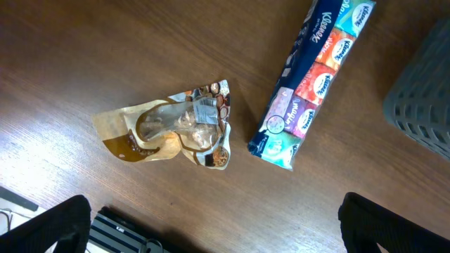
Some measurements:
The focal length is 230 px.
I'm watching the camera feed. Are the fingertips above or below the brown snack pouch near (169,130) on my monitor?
Below
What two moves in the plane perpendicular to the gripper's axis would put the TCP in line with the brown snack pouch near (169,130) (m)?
0.086 m to the left; 0.087 m down
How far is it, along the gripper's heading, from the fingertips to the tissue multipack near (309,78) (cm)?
24.9 cm
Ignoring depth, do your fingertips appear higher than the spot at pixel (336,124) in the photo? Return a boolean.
False
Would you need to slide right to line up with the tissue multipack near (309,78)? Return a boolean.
True
